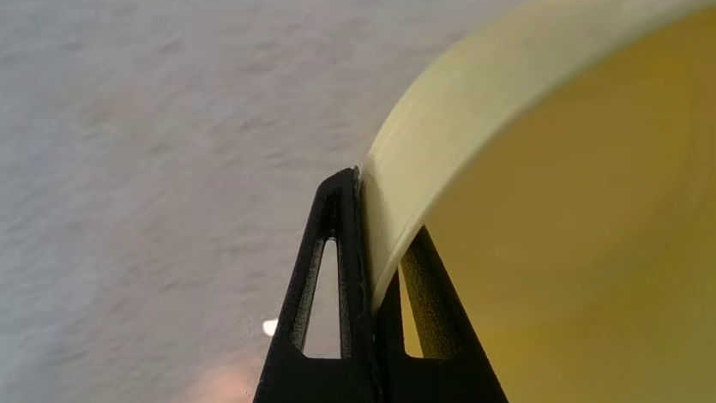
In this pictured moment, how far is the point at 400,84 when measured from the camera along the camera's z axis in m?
0.15

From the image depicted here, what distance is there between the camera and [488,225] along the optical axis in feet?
0.54

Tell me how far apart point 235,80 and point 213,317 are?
82 millimetres

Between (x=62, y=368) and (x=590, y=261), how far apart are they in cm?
18.2

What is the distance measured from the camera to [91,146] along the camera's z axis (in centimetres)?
15.7

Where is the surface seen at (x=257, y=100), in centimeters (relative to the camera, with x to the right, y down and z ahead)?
(-2.8, -2.8, 15.4)

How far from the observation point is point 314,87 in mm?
153

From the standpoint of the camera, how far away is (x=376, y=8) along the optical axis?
5.72 inches

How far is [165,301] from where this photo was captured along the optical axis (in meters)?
0.18

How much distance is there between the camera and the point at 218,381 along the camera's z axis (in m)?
0.20

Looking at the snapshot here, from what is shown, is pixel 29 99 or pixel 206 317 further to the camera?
pixel 206 317

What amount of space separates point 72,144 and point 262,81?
0.195ft

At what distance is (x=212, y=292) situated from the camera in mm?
182

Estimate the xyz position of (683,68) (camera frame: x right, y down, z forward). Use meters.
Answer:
(0.078, -0.032, 0.143)

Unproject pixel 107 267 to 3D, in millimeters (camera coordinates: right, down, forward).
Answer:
(-82, 21, 175)

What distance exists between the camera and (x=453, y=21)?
14.8 cm

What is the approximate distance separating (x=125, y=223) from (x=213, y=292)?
37 millimetres

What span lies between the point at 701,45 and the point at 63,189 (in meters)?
0.17

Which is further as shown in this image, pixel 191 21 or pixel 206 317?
pixel 206 317

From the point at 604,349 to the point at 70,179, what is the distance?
0.16 m
